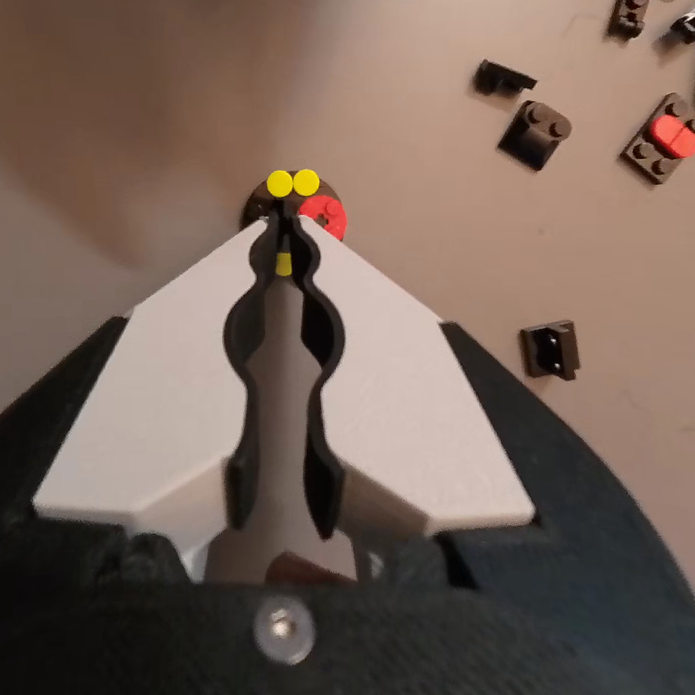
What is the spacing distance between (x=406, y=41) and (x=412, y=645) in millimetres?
159

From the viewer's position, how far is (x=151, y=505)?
0.07m

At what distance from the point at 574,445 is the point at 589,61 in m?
0.14

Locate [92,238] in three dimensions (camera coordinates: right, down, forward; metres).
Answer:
(-0.081, -0.035, 0.154)

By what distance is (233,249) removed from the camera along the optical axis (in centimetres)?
11.1

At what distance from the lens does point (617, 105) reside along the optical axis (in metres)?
0.17

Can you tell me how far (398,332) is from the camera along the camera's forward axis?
0.310ft

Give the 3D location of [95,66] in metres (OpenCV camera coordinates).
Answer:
(-0.078, -0.086, 0.142)

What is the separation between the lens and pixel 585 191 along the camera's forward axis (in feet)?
0.57

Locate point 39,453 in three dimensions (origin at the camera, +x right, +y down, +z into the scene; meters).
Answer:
(-0.042, 0.014, 0.069)

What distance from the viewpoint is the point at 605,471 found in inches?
3.01

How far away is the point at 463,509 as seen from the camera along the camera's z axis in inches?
2.77

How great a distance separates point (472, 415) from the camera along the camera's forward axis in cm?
8.2

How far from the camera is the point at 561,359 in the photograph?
0.573 ft
